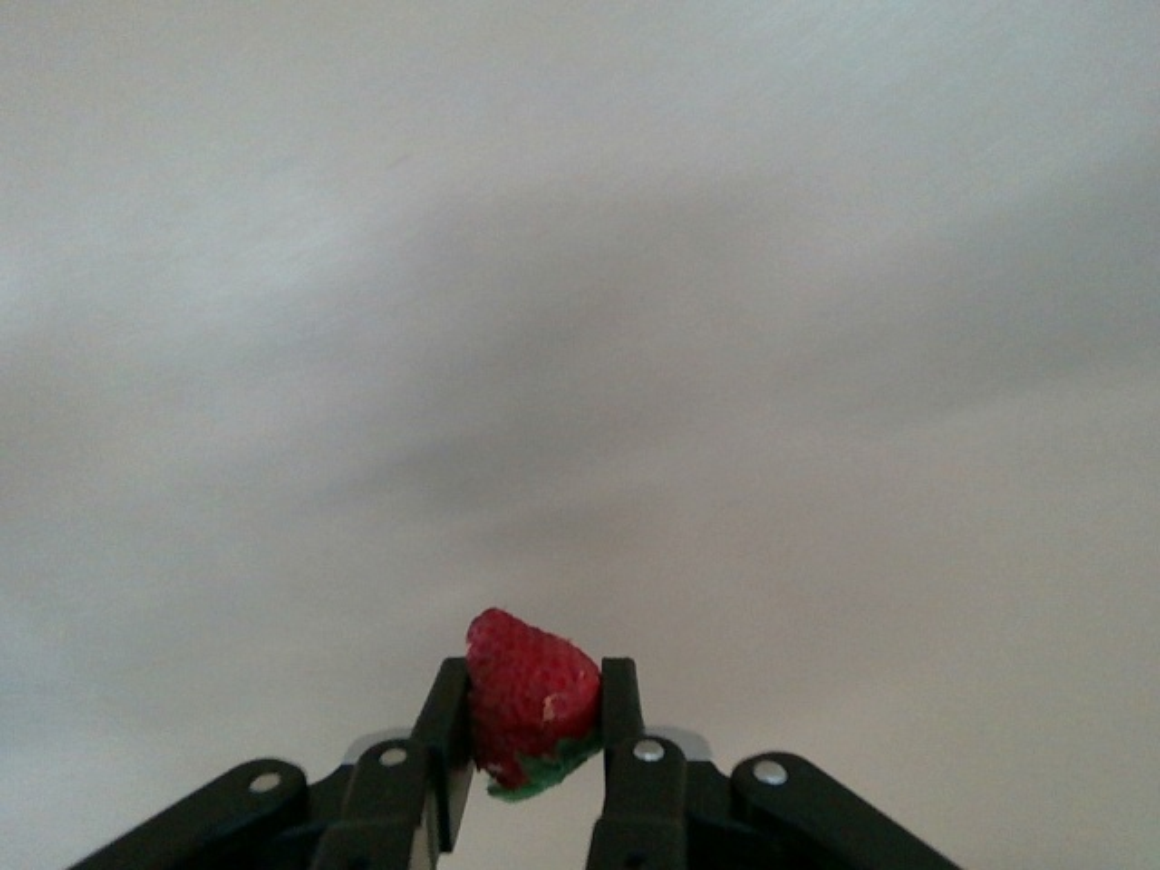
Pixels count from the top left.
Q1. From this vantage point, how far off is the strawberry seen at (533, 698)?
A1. About 13.9 cm

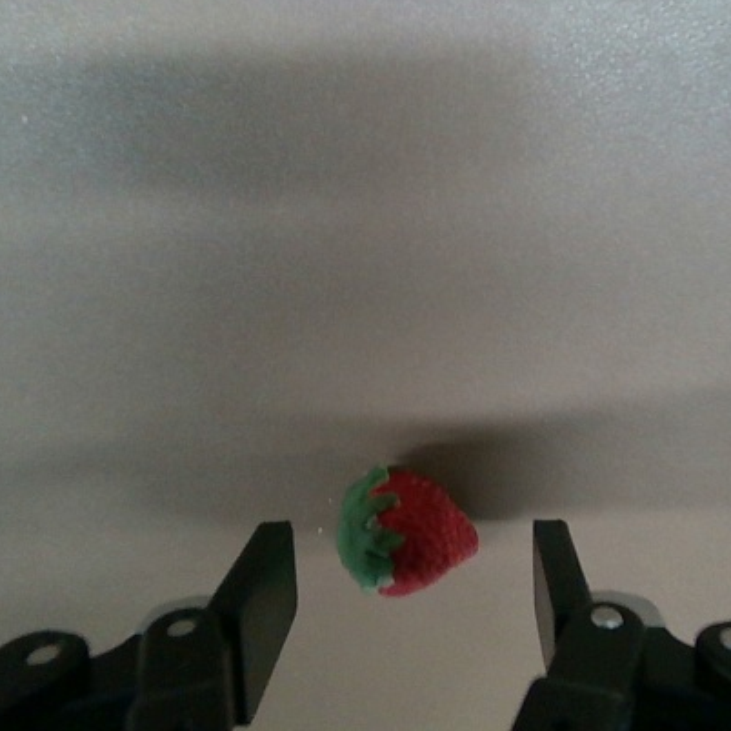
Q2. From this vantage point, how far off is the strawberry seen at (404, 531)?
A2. About 16.4 cm

